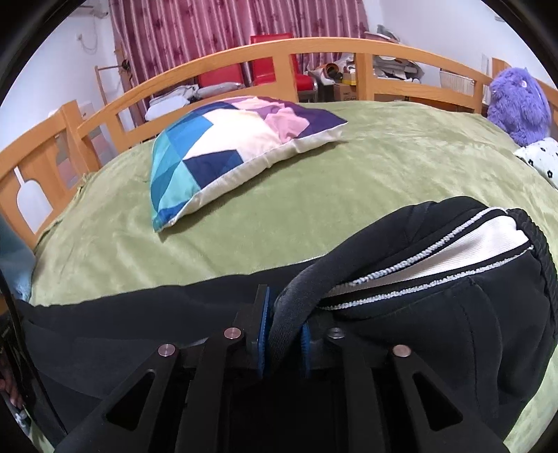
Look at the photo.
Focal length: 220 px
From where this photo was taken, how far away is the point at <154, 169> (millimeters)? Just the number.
281

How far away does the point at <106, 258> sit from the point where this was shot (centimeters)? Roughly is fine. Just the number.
25

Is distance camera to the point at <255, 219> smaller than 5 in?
No

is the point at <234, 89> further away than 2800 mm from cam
No

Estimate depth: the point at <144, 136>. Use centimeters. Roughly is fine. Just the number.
60

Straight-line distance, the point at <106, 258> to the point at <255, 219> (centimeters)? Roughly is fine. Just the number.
25

